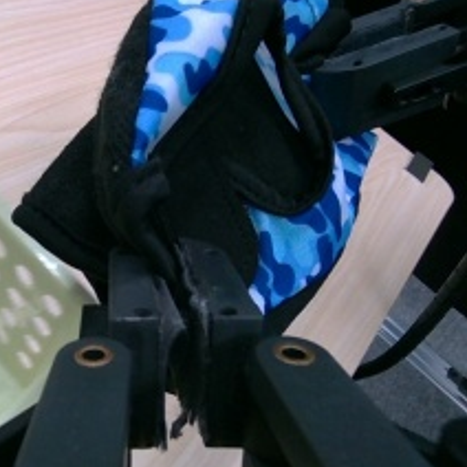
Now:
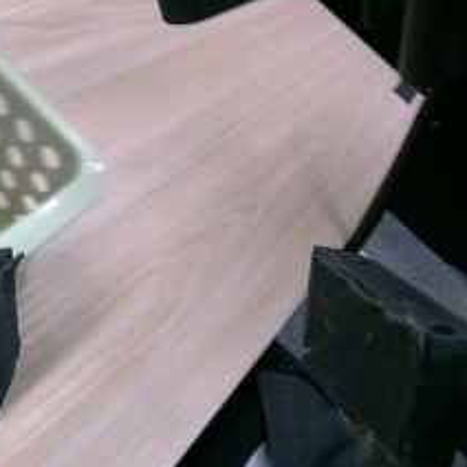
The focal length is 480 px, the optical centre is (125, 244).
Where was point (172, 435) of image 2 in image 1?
out of view
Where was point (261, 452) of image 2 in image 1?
out of view
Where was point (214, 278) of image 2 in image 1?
hidden
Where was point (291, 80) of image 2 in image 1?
hidden
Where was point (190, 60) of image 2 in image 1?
hidden
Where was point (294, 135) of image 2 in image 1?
hidden
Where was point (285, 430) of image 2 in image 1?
out of view
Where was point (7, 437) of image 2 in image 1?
out of view
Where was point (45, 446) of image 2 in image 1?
out of view
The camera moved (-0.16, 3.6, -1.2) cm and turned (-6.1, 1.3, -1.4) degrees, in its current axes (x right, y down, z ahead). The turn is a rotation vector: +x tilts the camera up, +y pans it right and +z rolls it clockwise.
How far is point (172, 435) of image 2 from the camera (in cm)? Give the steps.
Match in image 1: out of view, so can't triangulate
Estimated depth ~ 22.0 cm
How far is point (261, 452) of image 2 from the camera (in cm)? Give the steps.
Match in image 1: out of view, so can't triangulate
Estimated depth ~ 31.9 cm
